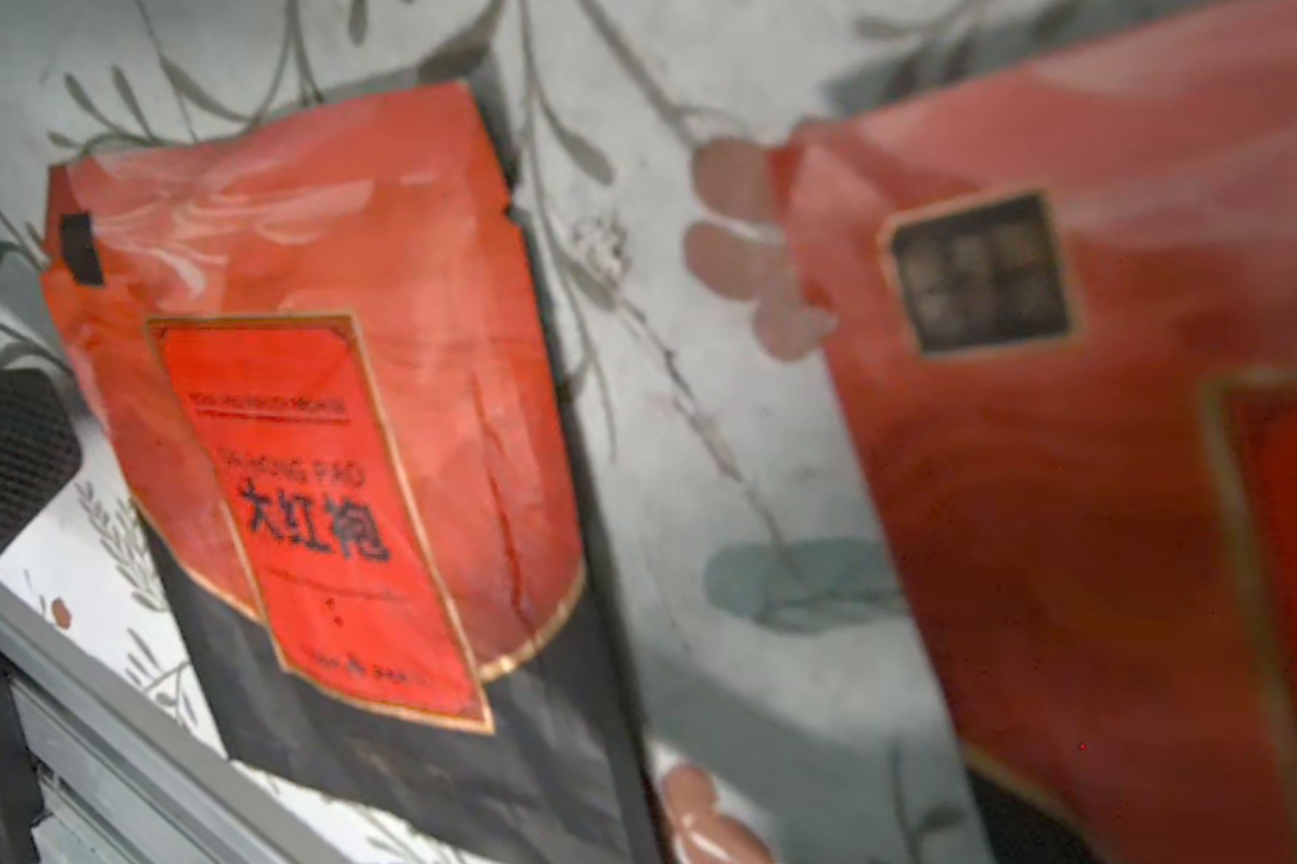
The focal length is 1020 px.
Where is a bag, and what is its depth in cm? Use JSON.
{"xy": [288, 287], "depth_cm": 10.9}
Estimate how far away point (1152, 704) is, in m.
0.067
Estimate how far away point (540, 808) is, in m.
0.121
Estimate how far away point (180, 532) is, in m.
0.146
